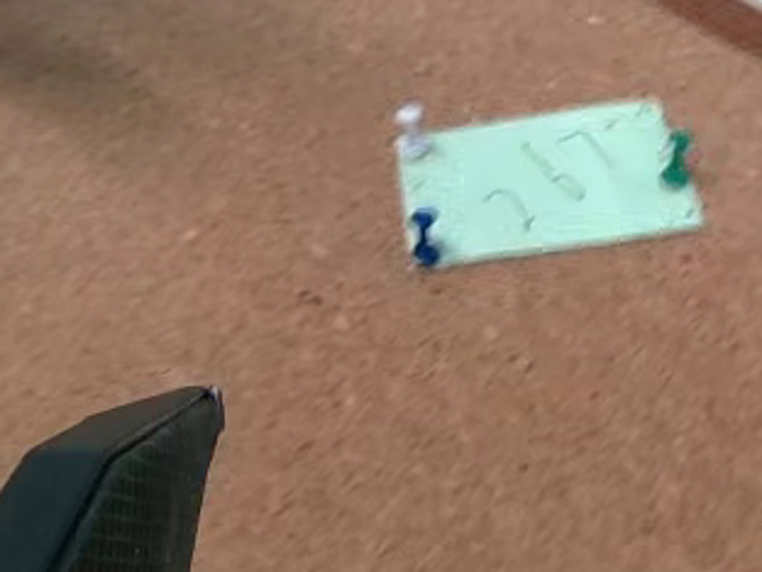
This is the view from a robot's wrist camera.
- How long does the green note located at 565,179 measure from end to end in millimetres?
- 71mm
